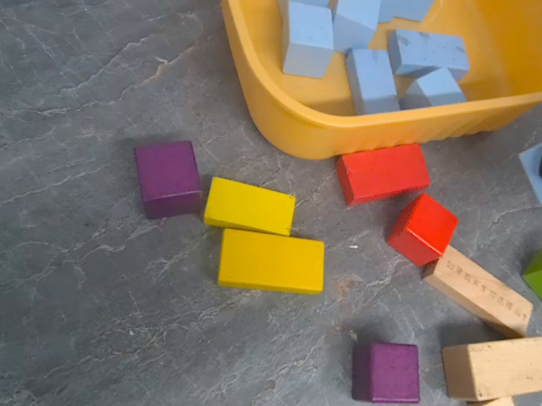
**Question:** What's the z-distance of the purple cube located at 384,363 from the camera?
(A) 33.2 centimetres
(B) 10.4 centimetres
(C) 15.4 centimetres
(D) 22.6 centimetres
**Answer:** (D)

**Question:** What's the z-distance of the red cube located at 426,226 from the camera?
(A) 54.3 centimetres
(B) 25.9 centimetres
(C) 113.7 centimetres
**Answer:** (B)

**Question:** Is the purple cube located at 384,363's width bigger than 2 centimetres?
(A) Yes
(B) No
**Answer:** (A)

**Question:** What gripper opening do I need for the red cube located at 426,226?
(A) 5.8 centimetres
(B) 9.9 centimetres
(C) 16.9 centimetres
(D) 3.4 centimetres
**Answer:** (D)

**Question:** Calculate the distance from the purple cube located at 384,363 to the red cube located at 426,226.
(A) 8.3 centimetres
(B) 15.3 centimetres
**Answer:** (A)

